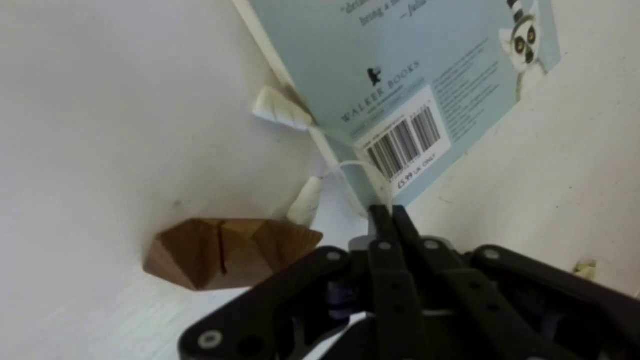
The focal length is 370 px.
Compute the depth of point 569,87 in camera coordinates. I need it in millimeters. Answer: approx. 258 mm
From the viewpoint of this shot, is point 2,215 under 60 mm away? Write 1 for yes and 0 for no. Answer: 0
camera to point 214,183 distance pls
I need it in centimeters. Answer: approx. 14.2 cm
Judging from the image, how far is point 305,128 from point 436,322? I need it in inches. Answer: approx. 3.5 in
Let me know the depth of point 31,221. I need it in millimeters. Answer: approx. 114 mm
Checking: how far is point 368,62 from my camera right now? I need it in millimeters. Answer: approx. 156 mm
